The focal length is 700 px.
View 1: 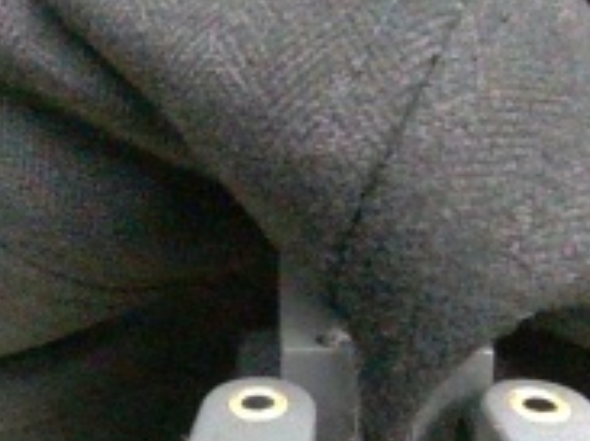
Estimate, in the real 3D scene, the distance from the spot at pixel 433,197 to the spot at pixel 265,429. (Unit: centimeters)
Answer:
2.9 cm
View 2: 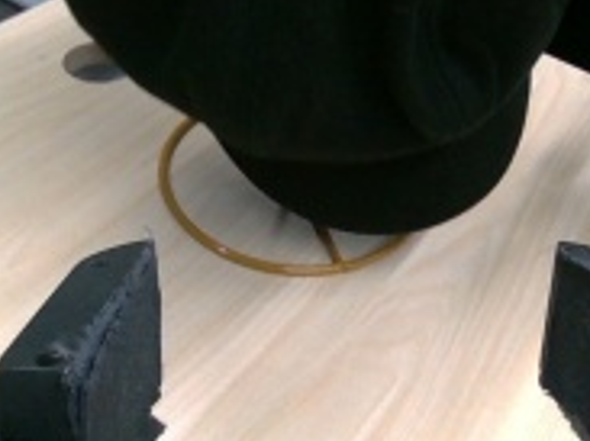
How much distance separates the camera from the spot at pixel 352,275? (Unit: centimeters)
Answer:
38.3 cm
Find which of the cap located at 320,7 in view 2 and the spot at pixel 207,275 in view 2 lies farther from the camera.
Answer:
The spot at pixel 207,275 in view 2
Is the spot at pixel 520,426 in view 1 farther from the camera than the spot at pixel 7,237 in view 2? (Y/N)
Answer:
N
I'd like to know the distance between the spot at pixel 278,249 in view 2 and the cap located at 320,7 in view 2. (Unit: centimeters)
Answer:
17.7 cm
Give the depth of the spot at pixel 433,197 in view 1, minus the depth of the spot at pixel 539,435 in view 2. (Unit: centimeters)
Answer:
-25.5 cm
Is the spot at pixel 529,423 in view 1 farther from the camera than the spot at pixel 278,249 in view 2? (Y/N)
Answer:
N
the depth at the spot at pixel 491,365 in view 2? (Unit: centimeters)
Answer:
35.2 cm
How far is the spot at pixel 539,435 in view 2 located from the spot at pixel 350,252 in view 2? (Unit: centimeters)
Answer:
13.7 cm
